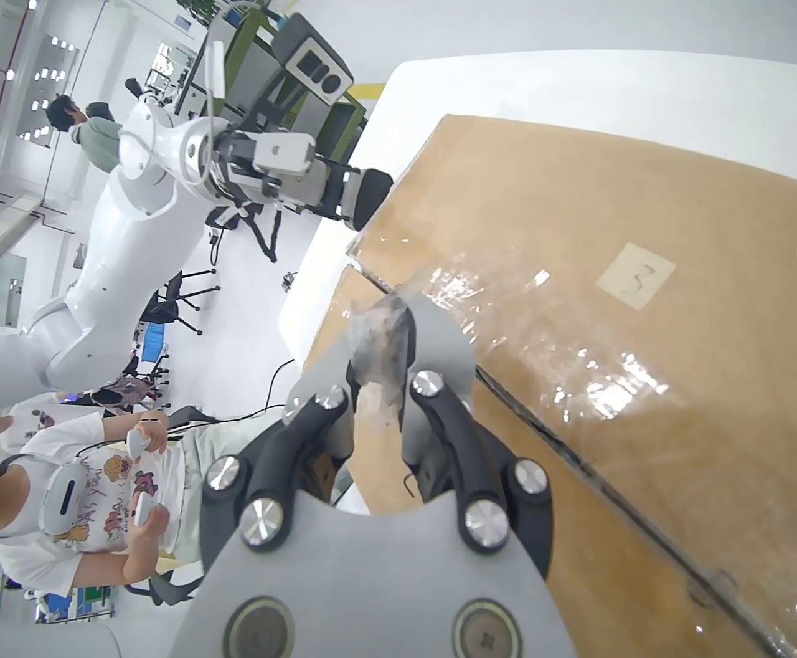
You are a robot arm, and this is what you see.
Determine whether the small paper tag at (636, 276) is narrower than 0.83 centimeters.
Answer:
no
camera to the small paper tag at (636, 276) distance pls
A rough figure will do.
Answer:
11 centimeters from the camera.
